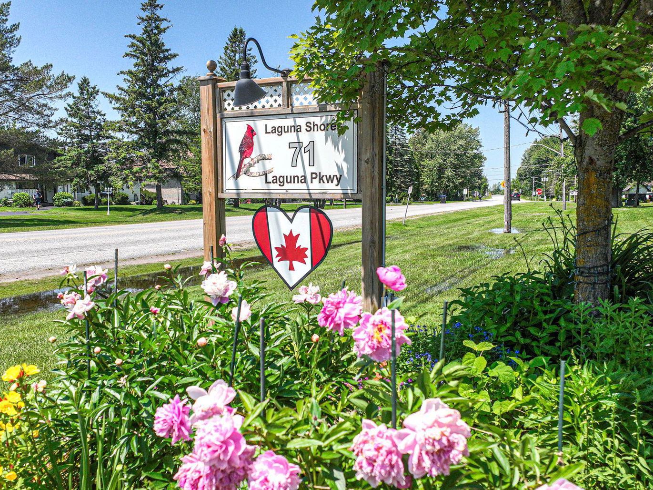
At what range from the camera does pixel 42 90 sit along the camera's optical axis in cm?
2180

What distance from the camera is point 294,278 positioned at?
3.31 meters

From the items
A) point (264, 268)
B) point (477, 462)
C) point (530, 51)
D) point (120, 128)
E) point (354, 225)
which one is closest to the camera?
point (477, 462)

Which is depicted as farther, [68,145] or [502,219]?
[68,145]

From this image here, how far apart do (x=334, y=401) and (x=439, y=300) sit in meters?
3.92

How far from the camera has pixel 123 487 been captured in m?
1.51

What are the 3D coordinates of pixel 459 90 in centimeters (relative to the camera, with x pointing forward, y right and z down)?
(360, 111, -129)

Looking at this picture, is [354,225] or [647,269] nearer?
[647,269]

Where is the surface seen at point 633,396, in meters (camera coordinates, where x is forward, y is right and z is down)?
(1.89, 1.33, 0.65)

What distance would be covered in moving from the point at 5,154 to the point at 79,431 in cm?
2417

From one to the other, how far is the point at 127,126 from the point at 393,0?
3228 centimetres

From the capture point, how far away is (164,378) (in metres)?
1.58

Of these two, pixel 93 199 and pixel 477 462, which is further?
pixel 93 199

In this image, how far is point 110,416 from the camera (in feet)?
5.07

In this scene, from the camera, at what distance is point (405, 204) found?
2018 inches

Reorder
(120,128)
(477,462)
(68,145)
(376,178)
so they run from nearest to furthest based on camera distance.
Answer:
(477,462), (376,178), (120,128), (68,145)

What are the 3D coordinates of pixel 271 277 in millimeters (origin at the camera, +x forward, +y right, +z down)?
(7186, -945, 545)

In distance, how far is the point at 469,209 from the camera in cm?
3533

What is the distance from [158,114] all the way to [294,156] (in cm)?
3132

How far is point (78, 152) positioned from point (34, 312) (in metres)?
38.6

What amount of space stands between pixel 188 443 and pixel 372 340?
84 centimetres

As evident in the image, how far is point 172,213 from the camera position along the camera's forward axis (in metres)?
28.2

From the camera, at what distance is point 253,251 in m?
10.8
